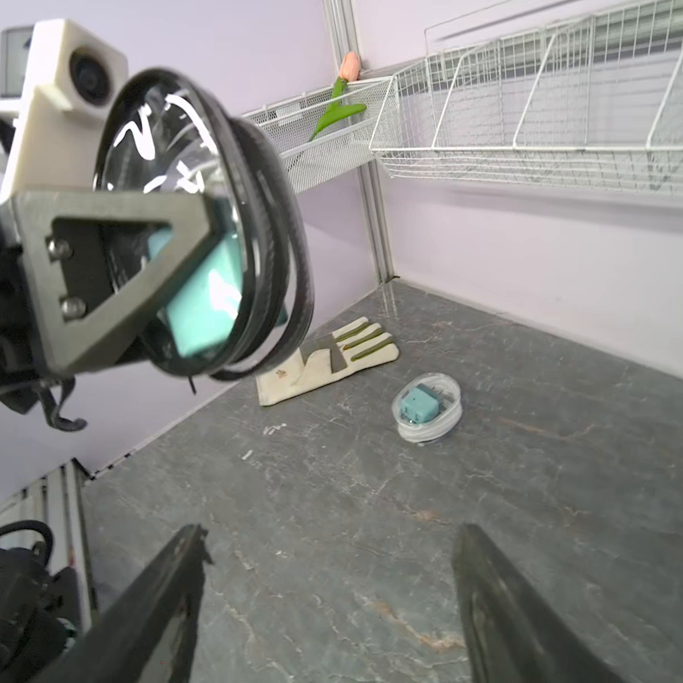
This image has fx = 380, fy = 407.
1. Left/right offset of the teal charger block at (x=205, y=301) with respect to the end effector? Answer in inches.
It's 1.6 inches left.
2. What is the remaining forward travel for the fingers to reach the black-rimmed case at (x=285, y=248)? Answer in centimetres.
About 6.0 centimetres, forward only.
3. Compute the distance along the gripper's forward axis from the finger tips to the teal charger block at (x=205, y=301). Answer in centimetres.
5.7 centimetres along the approach axis.
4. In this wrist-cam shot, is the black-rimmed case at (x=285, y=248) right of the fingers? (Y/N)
N
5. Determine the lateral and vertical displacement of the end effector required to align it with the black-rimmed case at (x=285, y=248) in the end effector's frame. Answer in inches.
Shift 0.6 inches left and 2.2 inches up.
